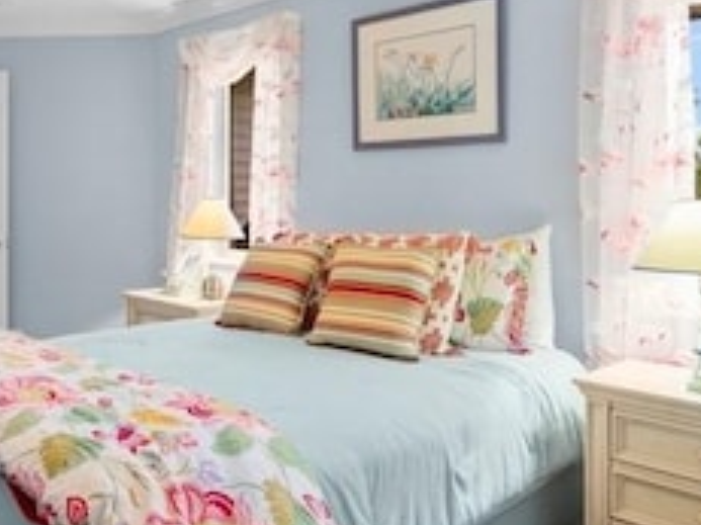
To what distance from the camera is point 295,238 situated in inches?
128

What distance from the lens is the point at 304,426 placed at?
1.83 metres

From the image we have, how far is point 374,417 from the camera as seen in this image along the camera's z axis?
77.4 inches

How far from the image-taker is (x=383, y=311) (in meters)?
2.67

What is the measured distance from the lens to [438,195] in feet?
11.0

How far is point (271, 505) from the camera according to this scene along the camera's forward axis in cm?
145

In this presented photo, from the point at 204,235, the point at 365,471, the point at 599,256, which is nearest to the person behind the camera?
the point at 365,471

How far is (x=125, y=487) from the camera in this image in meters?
1.32

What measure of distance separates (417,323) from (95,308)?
2794 mm

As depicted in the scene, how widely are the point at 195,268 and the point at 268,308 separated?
1259 millimetres

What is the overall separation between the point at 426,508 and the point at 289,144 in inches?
90.9

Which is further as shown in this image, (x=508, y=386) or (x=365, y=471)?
(x=508, y=386)

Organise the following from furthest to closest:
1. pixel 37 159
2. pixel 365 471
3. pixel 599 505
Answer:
pixel 37 159, pixel 599 505, pixel 365 471

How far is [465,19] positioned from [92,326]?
302 cm

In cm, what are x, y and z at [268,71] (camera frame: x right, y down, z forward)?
(-49, -104, 392)

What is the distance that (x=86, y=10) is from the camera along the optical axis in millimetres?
4380

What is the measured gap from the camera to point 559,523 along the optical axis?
2716 mm

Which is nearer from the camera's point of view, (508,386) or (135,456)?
(135,456)

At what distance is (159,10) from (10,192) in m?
1.55

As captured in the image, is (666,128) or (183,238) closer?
(666,128)

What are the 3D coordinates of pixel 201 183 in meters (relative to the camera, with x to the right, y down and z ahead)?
(-0.95, -0.49, 4.37)

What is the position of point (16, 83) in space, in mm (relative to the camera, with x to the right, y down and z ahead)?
(-2248, -1194, 4500)

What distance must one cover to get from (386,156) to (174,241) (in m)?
1.65
